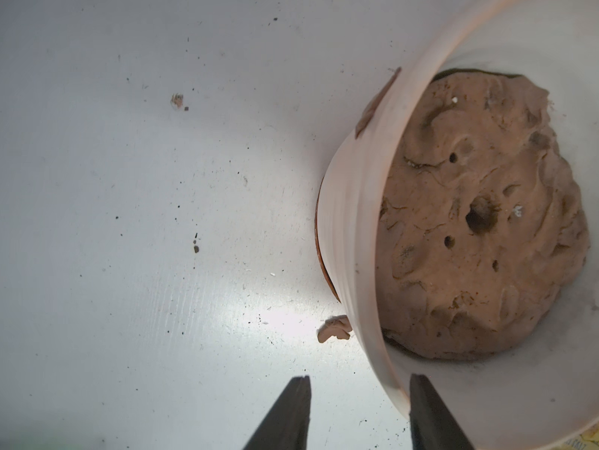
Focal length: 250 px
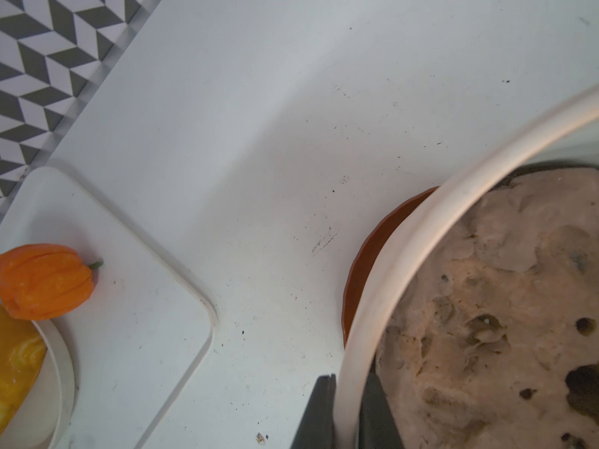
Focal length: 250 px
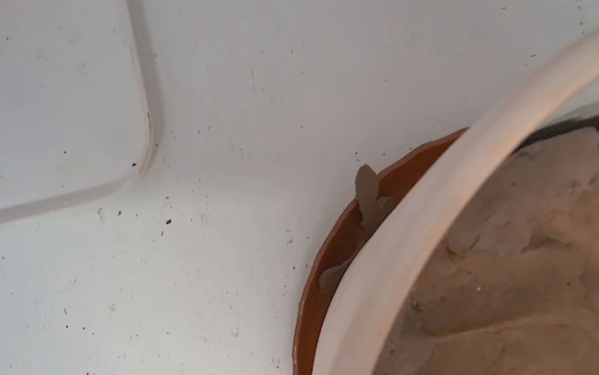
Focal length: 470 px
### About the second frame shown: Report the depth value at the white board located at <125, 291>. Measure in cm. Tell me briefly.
About 27.7 centimeters.

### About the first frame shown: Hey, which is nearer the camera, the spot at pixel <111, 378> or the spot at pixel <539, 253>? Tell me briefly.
The closer one is the spot at pixel <539, 253>.

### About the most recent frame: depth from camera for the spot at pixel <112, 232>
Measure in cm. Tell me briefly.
Around 22.8 centimeters.

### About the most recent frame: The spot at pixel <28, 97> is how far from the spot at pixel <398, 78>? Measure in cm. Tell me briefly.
About 18.6 centimeters apart.

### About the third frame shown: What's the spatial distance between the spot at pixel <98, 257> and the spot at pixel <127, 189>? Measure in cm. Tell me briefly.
Best guess: 3.5 centimeters.

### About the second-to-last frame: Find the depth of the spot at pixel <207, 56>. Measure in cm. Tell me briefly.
27.2 centimeters, roughly.

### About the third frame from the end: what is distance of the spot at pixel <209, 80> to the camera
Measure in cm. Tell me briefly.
The depth is 23.6 centimeters.

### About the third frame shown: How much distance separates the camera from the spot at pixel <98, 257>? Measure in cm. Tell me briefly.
22.7 centimeters from the camera.

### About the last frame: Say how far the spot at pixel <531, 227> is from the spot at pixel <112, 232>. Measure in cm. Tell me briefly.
18.6 centimeters or so.

